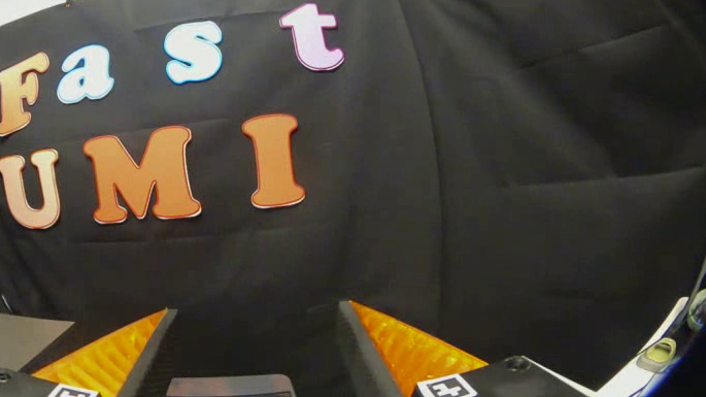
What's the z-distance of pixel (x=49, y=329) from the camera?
Around 0.391 metres
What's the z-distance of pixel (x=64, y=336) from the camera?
Around 0.399 metres
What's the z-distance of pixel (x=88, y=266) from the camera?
Around 0.852 metres
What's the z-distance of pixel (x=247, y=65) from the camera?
Around 0.942 metres
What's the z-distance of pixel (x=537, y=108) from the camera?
Around 0.849 metres
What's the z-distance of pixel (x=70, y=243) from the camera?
Around 0.821 metres
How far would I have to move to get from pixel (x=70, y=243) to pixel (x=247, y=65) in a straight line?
Around 0.942 metres
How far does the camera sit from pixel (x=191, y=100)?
Around 0.900 metres
